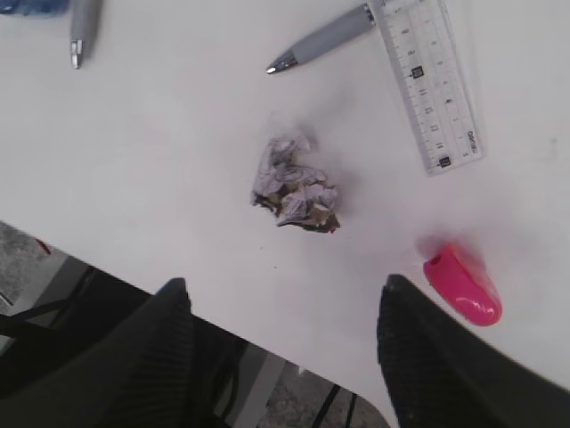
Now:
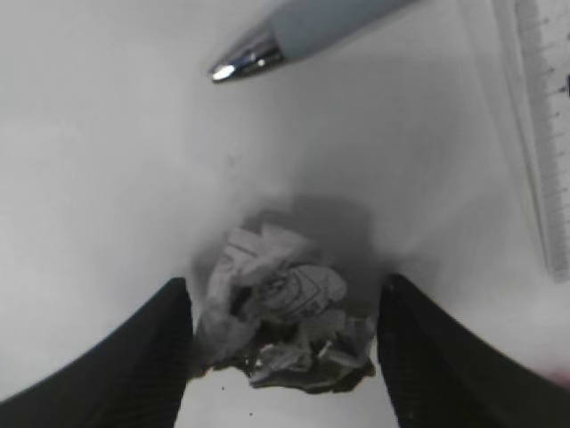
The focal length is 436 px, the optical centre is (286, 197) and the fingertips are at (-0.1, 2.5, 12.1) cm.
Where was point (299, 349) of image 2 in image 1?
[301, 197]
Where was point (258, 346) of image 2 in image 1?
[281, 198]
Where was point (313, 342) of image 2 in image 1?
[307, 200]
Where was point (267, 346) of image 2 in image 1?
[286, 196]
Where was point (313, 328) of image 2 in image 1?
[307, 192]
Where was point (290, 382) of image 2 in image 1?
[296, 221]
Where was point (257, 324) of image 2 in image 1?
[281, 184]
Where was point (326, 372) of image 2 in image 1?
[314, 216]
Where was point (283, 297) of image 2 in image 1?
[294, 175]
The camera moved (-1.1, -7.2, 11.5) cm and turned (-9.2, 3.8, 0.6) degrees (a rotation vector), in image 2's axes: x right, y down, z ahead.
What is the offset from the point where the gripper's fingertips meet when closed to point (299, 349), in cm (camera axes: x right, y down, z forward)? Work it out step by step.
In image 1: (301, 197)
Lens distortion: small
Without the rotation = (301, 197) rotated by (9.2, -3.8, -0.6) degrees = (272, 126)
Disparity in y = 126 − 349 = -223 px
Pixels from centre = 126 − 197 = -71 px
Depth = (focal length × move down − pixels from centre × move ahead) / disparity = (436 × (-7.2) − (-71) × 11.5) / (-223) = (-3139.2 − (-816.5)) / (-223) = -2322.7 / (-223) = 10.4 cm
Right of the camera = (x − centre x) × depth / focal length = (299 − 286) × 10.4 / 436 = 0.3 cm
Down from the camera = (y − centre y) × depth / focal length = (349 − 197) × 10.4 / 436 = 3.6 cm
From the fingertips = (right, down, depth) − fingertips = (0.3, 3.6, 10.4) − (-0.1, 2.5, 12.1) = (0.4, 1.1, -1.7) cm
Is that point where the fingertips would close? yes
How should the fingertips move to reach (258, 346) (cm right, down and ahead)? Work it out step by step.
In image 1: (281, 198)
Lens distortion: small
Without the rotation = (281, 198) rotated by (9.2, -3.8, -0.6) degrees = (251, 127)
Disparity in y = 127 − 346 = -219 px
Pixels from centre = 127 − 197 = -70 px
Depth = (focal length × move down − pixels from centre × move ahead) / disparity = (436 × (-7.2) − (-70) × 11.5) / (-219) = (-3139.2 − (-805)) / (-219) = -2334.2 / (-219) = 10.7 cm
Right of the camera = (x − centre x) × depth / focal length = (258 − 286) × 10.7 / 436 = -0.7 cm
Down from the camera = (y − centre y) × depth / focal length = (346 − 197) × 10.7 / 436 = 3.7 cm
From the fingertips = (right, down, depth) − fingertips = (-0.7, 3.7, 10.7) − (-0.1, 2.5, 12.1) = (-0.6, 1.2, -1.4) cm
Is that point where the fingertips would close? yes
